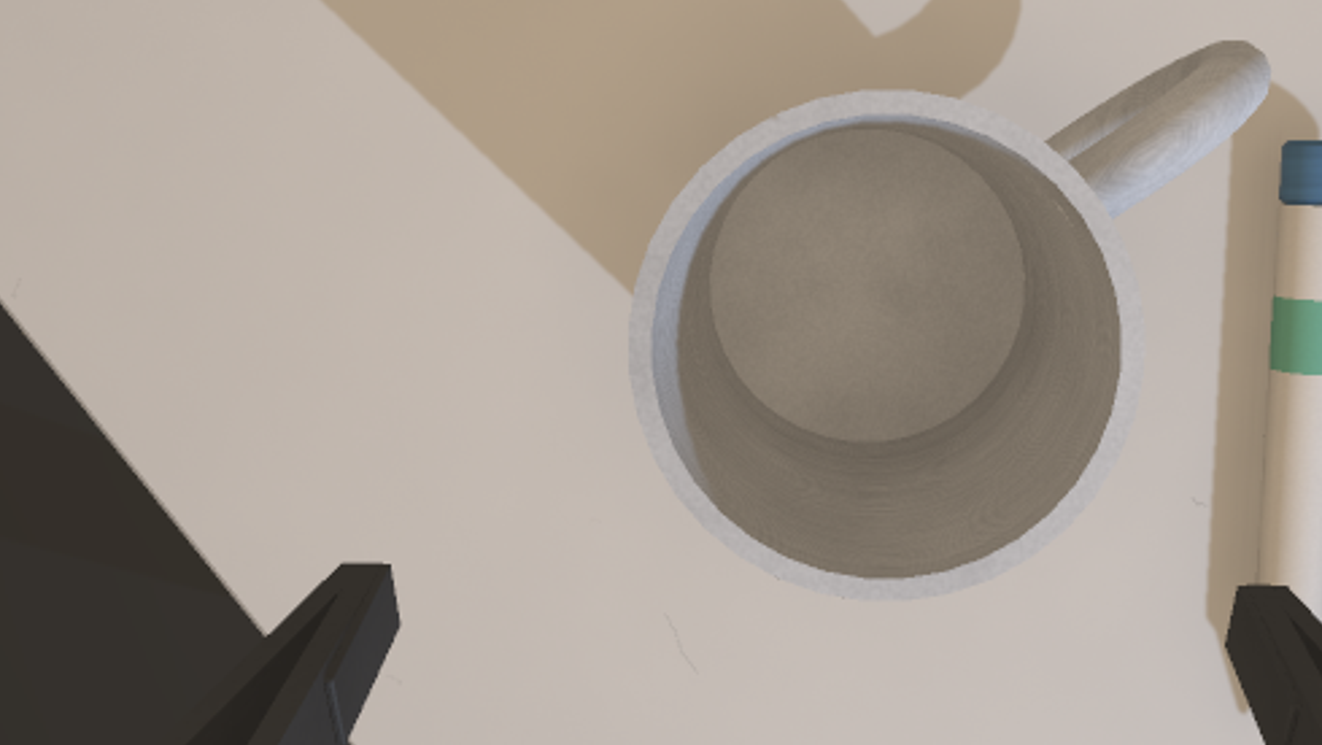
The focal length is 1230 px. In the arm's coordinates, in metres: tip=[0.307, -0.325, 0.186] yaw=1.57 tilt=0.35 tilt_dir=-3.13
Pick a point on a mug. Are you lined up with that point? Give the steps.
Mug: at (910, 325)
Where the gripper would land: (820, 375)
Gap right in the image ≈ 0.017 m
Gap up in the image ≈ 0.010 m
Image right, in the arm's axes = (cos(yaw), sin(yaw)) = (cos(1.57), sin(1.57)) = (0.001, 1.000)
Image up, in the arm's axes = (-sin(yaw), cos(yaw)) = (-1.000, 0.001)
Move = gap right · image right + gap up · image up = 0.017 · (0.001, 1.000) + 0.010 · (-1.000, 0.001) = (-0.010, 0.017) m
Goal = tip + move = (0.307, -0.325) + (-0.010, 0.017) = (0.297, -0.308) m
Distance to move = √((-0.010)² + 0.017²) = 0.01972 m
Lined up (within 0.02 m)? 0.01972 < 0.02, so yes
